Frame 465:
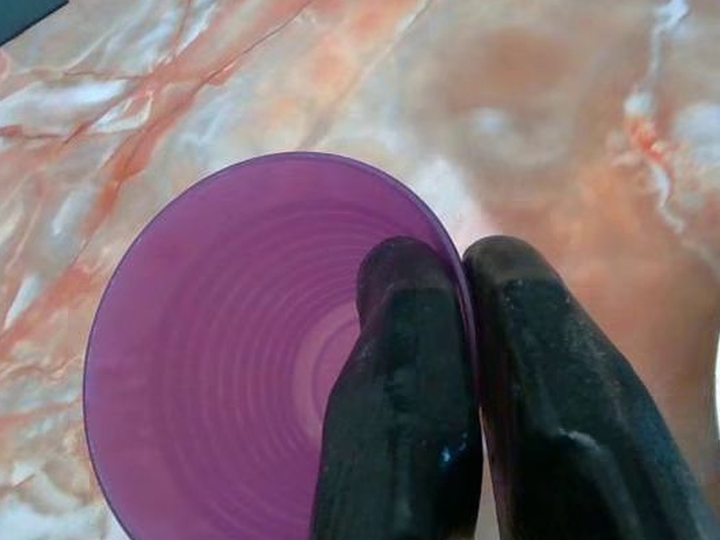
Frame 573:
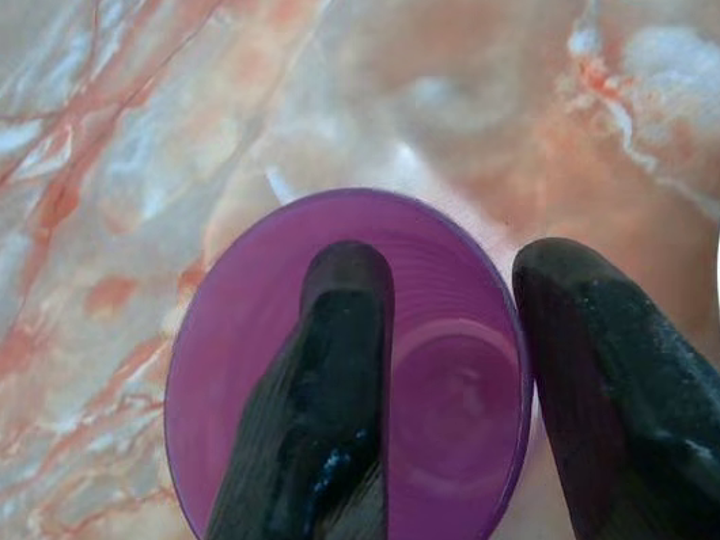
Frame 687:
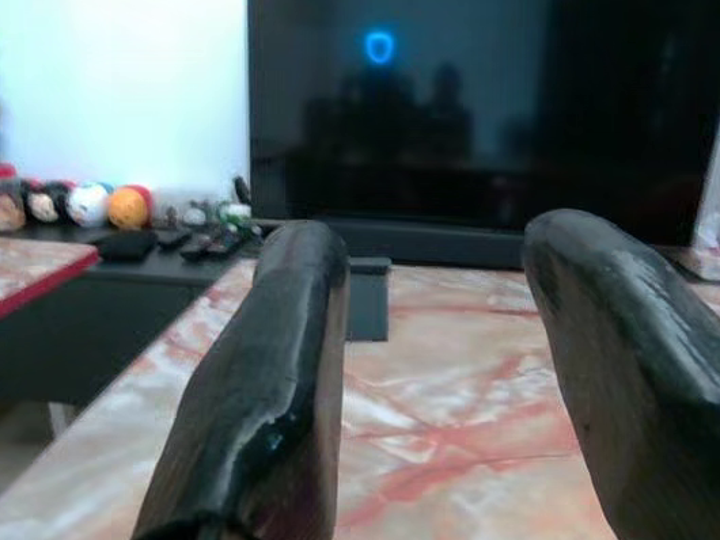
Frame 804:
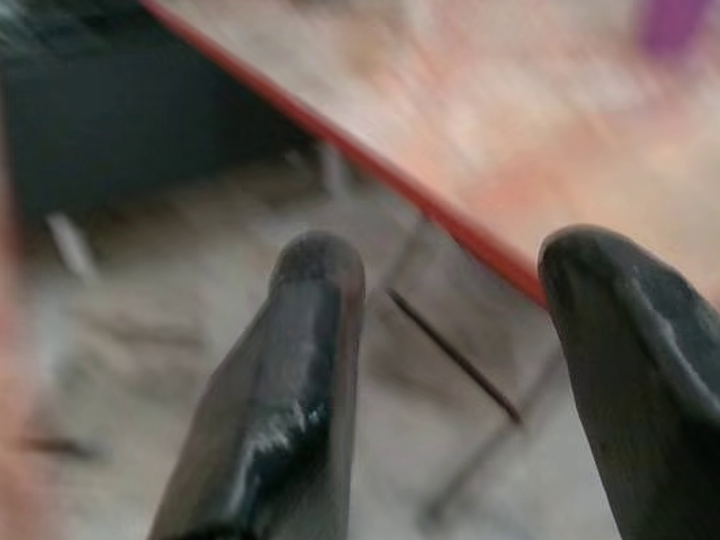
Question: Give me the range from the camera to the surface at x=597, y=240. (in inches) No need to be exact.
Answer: 3

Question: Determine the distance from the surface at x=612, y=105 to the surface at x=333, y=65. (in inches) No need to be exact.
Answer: 12

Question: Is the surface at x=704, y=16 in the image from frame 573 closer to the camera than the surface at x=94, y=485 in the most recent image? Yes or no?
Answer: yes

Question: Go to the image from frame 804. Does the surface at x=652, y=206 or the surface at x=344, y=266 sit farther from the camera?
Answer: surface at x=652, y=206

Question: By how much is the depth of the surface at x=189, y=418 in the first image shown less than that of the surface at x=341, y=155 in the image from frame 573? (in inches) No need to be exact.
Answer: 4

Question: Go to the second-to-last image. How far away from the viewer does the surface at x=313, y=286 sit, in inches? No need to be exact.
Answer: 3

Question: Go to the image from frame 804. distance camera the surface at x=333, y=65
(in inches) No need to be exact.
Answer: 24

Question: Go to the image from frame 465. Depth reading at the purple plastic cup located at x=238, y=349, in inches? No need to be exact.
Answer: 6

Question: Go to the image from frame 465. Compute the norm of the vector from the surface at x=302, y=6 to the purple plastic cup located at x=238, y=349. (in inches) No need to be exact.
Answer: 10

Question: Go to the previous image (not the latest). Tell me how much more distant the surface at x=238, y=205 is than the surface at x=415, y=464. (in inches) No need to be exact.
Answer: 44

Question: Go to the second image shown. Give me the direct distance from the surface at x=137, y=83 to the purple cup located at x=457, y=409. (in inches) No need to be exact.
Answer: 10

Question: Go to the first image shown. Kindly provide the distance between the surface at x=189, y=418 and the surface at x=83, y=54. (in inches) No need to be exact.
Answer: 12

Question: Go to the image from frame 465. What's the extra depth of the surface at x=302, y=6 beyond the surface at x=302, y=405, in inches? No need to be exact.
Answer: 7

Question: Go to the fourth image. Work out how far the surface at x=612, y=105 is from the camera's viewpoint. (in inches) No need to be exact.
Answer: 20

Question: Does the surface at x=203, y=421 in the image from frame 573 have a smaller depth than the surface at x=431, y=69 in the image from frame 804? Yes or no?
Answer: yes

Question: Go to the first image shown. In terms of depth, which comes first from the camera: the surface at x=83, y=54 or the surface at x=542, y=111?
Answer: surface at x=542, y=111

